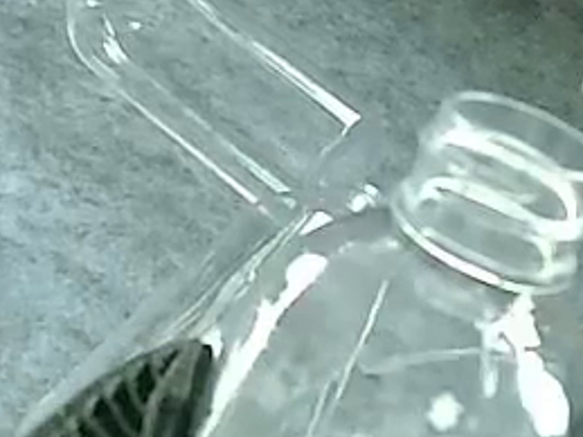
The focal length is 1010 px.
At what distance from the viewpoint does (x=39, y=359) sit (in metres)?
0.239

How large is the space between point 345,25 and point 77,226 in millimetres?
147

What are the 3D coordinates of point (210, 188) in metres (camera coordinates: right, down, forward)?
(-0.023, -0.009, 0.293)

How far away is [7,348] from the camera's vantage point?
238 millimetres

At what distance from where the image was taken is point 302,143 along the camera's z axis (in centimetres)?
31.9

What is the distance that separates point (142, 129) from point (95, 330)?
0.243 feet

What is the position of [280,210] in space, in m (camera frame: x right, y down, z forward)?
(-0.003, -0.002, 0.296)

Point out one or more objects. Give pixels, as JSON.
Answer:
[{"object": "clear plastic bottle", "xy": [505, 185]}]

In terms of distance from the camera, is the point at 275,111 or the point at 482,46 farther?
the point at 482,46

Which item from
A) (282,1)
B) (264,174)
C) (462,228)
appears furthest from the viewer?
(282,1)

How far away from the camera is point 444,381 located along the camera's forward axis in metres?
0.095

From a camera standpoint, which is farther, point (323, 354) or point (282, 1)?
point (282, 1)

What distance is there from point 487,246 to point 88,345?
16.8 centimetres

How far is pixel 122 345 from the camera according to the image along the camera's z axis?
0.813 ft

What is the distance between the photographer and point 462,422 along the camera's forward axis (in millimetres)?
95

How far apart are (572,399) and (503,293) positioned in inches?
0.64

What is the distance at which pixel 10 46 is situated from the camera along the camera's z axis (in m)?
0.306

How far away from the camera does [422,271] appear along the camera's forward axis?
0.096 m
